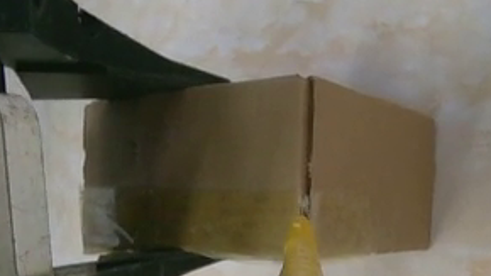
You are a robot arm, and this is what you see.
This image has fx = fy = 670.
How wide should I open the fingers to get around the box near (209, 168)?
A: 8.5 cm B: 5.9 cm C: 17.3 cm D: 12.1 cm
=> B
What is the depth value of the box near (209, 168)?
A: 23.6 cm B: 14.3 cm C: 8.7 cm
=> A
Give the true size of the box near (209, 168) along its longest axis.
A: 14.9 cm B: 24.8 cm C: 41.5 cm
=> A
